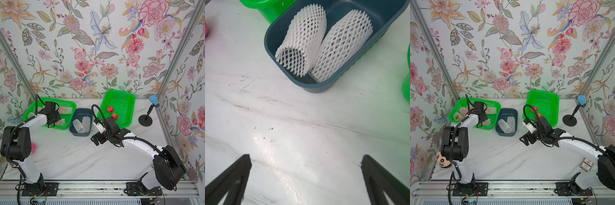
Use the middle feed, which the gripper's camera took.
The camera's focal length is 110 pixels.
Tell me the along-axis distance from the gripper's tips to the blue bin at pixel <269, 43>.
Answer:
Roughly 18 cm
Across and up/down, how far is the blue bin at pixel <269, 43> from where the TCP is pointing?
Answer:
7 cm to the left / 8 cm up
